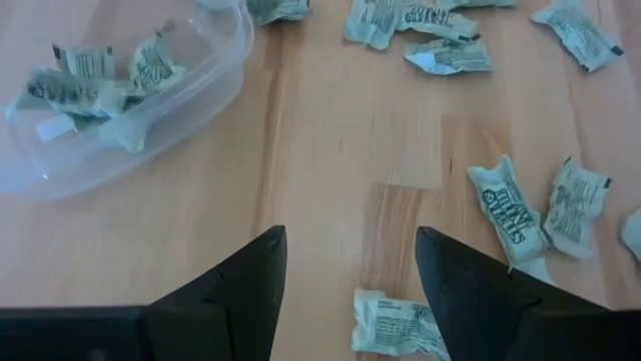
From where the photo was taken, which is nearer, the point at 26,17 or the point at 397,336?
the point at 397,336

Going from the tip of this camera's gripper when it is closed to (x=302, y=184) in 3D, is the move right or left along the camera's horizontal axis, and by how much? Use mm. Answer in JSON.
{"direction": "left", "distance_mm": 21}

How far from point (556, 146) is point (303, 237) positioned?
16.1 centimetres

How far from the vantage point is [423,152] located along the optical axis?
7.30 inches

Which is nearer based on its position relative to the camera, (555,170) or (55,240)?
(55,240)

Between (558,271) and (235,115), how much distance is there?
0.19 m

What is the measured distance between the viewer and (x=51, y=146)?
0.554 feet

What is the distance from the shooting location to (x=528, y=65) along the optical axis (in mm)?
211

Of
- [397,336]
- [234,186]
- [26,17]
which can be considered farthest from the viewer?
[26,17]

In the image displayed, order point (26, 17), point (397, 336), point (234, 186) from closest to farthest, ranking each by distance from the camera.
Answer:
point (397, 336) → point (234, 186) → point (26, 17)

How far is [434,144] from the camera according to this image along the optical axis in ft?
0.62

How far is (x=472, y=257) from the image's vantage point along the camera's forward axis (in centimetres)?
8.0

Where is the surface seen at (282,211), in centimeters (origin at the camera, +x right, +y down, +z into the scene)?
(-2.1, 1.4, 16.9)

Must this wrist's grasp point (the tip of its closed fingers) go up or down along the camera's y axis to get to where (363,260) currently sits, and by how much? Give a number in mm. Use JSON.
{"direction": "down", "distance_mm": 20}

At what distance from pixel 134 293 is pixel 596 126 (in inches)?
10.93

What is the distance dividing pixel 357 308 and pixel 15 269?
0.16 m

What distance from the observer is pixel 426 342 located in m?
0.15

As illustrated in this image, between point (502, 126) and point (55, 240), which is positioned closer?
point (55, 240)

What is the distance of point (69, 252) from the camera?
0.505ft

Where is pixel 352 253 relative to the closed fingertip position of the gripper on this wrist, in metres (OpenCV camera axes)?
(0.005, 0.016, 0.055)

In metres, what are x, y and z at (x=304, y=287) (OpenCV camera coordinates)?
(-0.009, 0.050, 0.158)

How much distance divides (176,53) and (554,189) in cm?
23.3

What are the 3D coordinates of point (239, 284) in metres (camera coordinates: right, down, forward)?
(-0.017, 0.020, 0.066)

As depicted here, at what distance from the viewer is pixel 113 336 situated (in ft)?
0.12

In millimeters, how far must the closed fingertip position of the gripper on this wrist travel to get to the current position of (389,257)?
64

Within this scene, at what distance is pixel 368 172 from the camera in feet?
0.59

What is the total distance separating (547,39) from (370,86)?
13.3 centimetres
